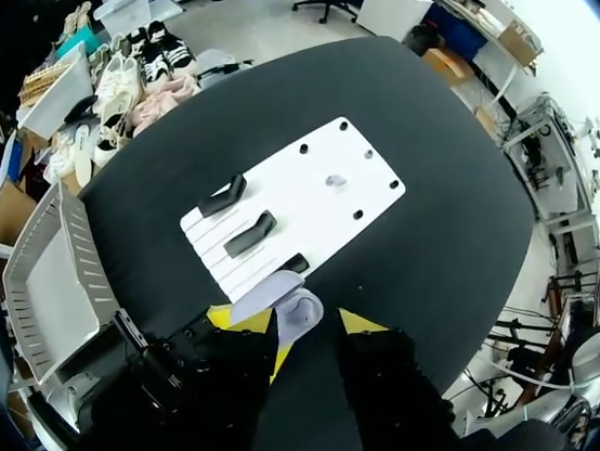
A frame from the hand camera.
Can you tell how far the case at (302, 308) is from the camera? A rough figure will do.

Around 127 millimetres

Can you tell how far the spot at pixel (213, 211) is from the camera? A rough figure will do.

Around 267 millimetres

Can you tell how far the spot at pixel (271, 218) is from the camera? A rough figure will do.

Around 256 millimetres

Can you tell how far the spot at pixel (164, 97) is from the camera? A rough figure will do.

Around 495 millimetres

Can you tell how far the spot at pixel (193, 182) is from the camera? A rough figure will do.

Around 300 millimetres

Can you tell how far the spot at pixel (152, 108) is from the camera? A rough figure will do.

Around 501 millimetres

